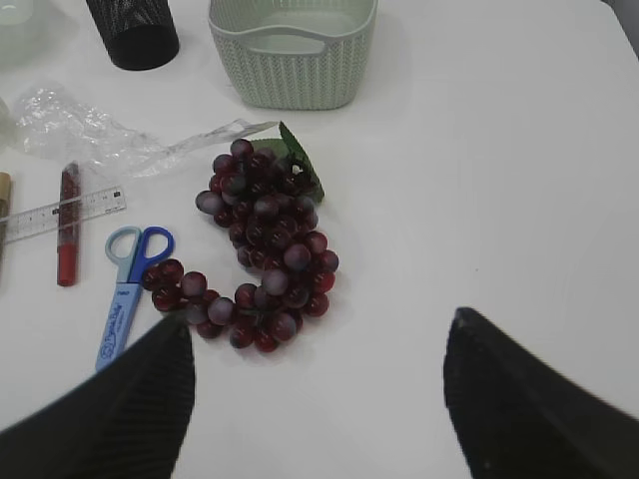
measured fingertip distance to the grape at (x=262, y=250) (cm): 23.4
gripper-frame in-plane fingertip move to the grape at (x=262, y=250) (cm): left by 3.6, down by 9.2
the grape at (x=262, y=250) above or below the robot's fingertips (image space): above
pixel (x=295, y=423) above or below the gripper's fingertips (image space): below
